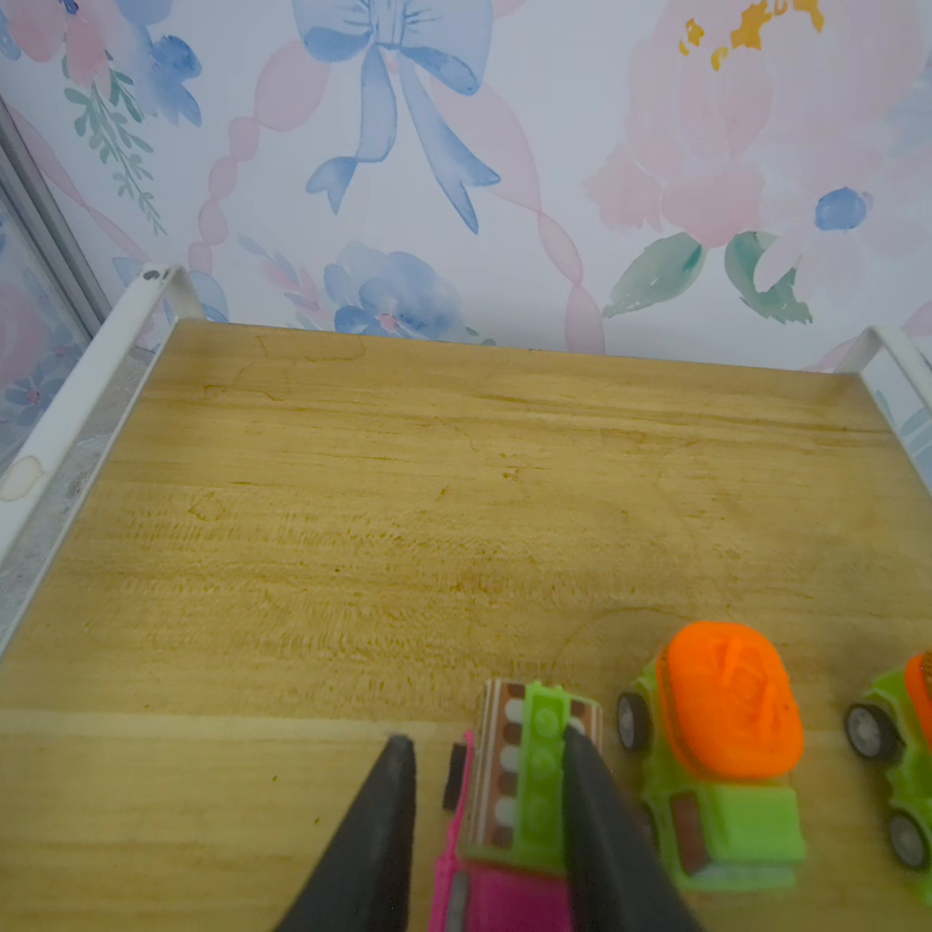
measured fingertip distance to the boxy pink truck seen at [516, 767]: 1.0 cm
